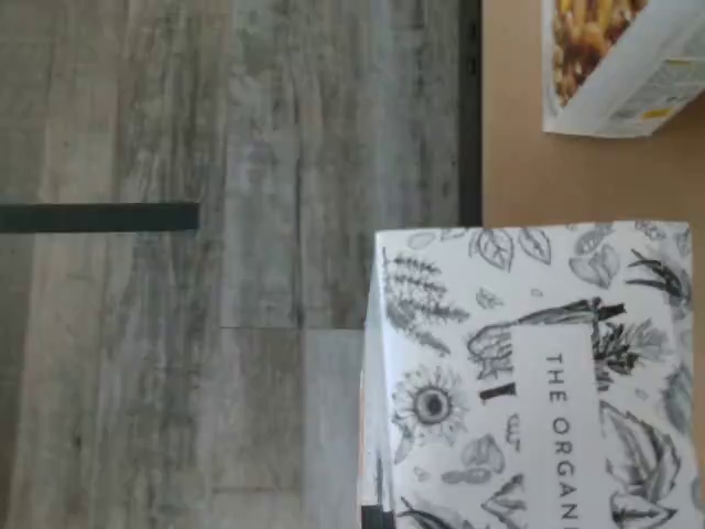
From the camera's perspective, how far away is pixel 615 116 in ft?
1.080

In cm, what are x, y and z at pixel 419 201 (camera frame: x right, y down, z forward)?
(3.7, -4.9, 43.2)

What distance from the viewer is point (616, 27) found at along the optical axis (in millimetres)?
265

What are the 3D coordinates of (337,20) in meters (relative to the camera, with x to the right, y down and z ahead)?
(-0.016, -0.174, 0.453)

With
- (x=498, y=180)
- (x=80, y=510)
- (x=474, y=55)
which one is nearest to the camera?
(x=498, y=180)

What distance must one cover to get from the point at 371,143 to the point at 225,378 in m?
0.178

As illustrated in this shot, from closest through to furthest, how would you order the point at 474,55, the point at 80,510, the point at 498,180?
1. the point at 498,180
2. the point at 80,510
3. the point at 474,55

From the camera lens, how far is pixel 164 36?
0.448 m

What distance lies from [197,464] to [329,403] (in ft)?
0.283

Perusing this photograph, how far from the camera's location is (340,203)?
0.431 metres

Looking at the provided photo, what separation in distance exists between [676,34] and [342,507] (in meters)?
0.301

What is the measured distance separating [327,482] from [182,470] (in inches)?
3.43

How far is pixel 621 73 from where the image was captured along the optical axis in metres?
0.286

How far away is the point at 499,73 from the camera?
0.369 m

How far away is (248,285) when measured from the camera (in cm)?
41.9

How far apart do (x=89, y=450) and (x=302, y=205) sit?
19.7 centimetres

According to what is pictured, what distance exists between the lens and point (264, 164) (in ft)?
1.422

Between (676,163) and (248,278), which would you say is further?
(248,278)

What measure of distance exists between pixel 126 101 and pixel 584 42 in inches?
11.46

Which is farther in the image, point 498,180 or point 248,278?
point 248,278

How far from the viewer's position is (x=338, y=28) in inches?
17.79

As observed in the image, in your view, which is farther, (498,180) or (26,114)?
(26,114)

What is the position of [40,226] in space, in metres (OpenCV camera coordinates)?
(-0.204, -0.032, 0.424)
